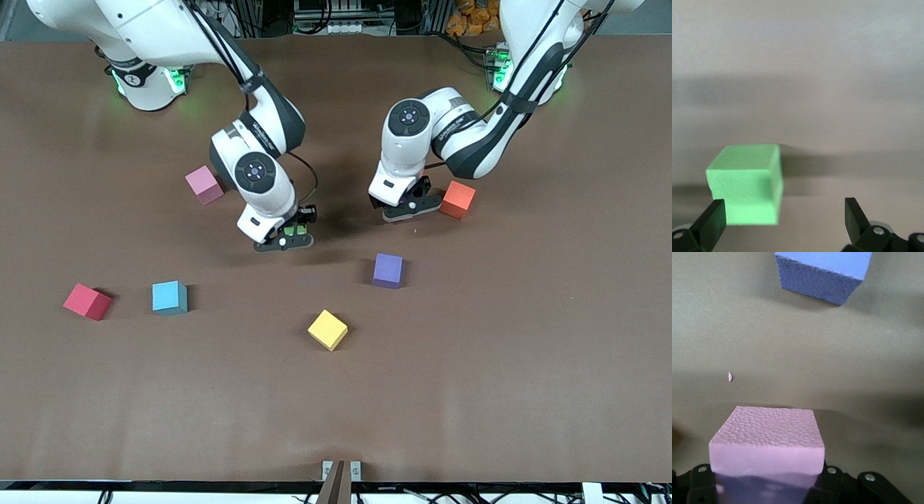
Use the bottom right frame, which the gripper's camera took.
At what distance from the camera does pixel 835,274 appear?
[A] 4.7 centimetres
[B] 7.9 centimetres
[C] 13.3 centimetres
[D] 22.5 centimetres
C

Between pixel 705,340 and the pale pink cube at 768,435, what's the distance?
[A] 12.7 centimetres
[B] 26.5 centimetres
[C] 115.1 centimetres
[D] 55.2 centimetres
A

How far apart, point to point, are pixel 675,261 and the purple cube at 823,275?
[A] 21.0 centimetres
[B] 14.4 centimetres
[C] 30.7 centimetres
B

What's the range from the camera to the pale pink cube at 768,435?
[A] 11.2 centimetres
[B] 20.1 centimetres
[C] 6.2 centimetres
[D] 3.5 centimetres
A

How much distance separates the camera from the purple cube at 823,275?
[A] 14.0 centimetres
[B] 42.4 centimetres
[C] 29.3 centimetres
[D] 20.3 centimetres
A

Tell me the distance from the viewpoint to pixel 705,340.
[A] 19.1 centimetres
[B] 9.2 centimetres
A

